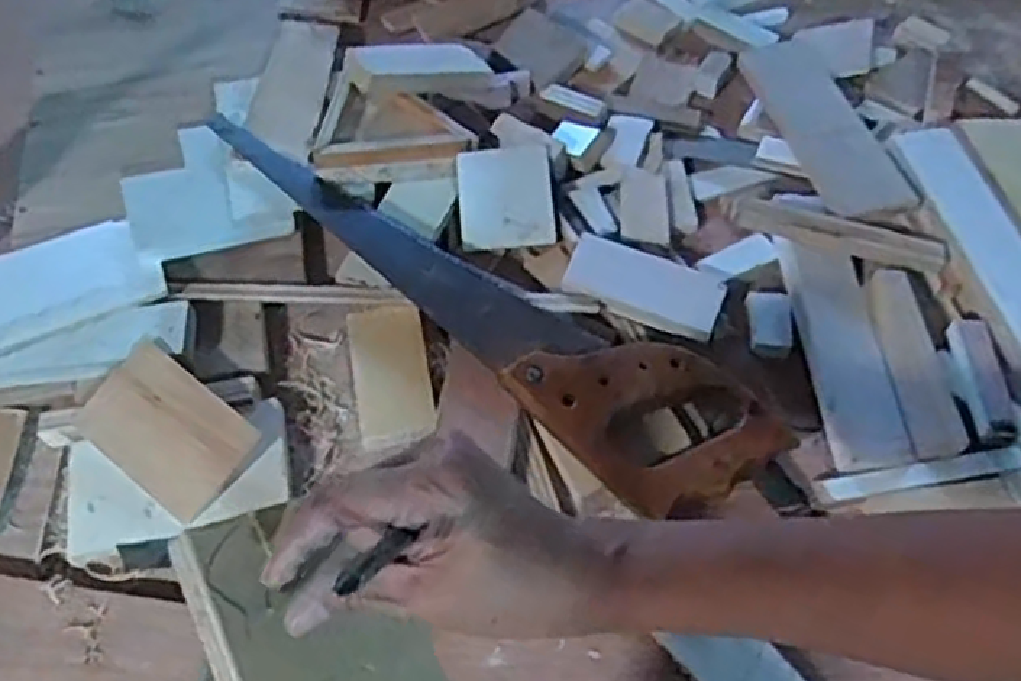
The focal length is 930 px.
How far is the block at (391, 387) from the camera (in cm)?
62.1
